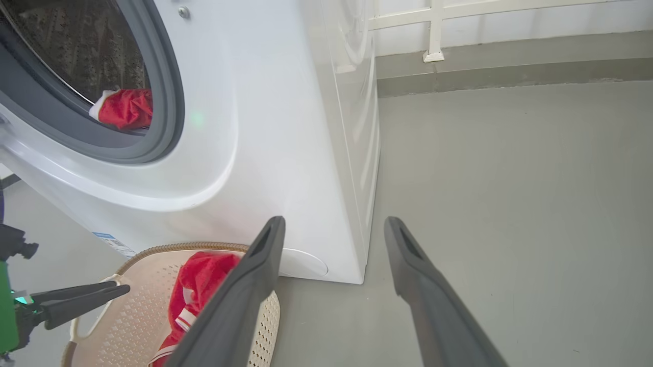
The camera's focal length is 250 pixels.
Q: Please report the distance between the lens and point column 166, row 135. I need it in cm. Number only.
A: 27.4
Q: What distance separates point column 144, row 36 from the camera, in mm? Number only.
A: 196
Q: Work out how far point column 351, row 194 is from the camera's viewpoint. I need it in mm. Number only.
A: 290
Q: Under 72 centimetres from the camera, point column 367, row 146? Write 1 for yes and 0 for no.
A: 1
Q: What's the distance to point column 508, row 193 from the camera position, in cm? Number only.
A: 48.2
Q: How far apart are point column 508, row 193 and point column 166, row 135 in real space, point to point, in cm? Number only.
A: 58.0
